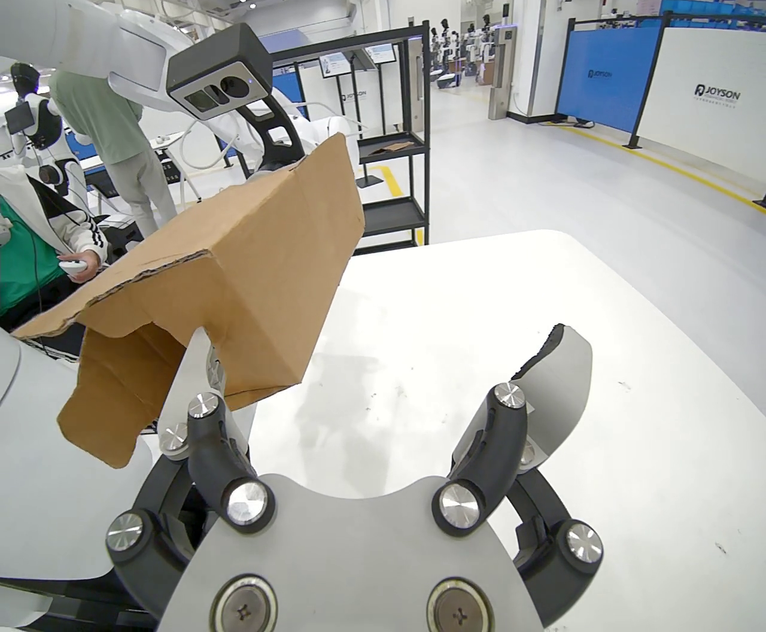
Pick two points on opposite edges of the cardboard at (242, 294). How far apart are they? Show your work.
True size ≈ 19.3 cm
Opposite edges: (78, 376), (361, 236)
Size in the image = √((361 - 78)² + (376 - 236)²) = 316 px
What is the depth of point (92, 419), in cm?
12.4
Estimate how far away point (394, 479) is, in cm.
30.1
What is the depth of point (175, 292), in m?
0.115
